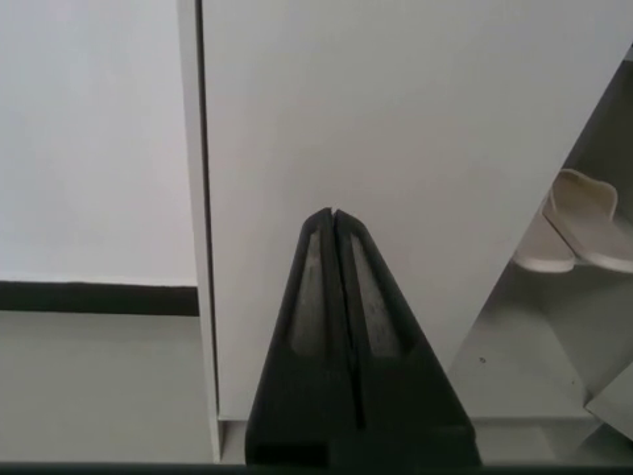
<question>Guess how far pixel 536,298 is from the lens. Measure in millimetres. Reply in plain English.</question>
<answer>The estimated depth of pixel 536,298 from the camera is 630 millimetres.</answer>
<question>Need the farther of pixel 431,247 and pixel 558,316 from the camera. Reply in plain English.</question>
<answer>Between pixel 431,247 and pixel 558,316, the more distant from the lens is pixel 558,316.</answer>
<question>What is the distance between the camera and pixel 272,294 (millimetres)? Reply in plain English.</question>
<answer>The distance between the lens and pixel 272,294 is 303 millimetres.</answer>
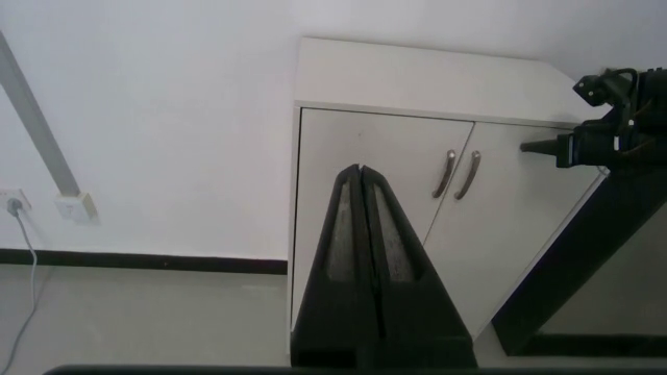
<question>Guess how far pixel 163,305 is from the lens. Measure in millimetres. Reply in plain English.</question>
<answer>The estimated depth of pixel 163,305 from the camera is 908 millimetres.</answer>
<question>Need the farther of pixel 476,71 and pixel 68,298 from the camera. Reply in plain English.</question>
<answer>Between pixel 476,71 and pixel 68,298, the more distant from the lens is pixel 68,298.</answer>
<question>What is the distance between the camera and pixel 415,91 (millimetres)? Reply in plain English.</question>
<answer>The distance between the lens and pixel 415,91 is 453 millimetres.</answer>
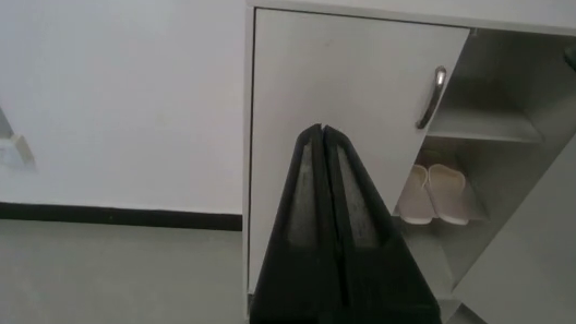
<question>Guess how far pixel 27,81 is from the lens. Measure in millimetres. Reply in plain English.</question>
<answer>The estimated depth of pixel 27,81 from the camera is 664 millimetres.</answer>
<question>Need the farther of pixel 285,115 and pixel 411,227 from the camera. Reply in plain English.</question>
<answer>Between pixel 285,115 and pixel 411,227, the more distant from the lens is pixel 411,227.</answer>
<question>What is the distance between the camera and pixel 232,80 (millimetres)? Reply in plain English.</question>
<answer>The distance between the lens and pixel 232,80 is 663 millimetres.</answer>
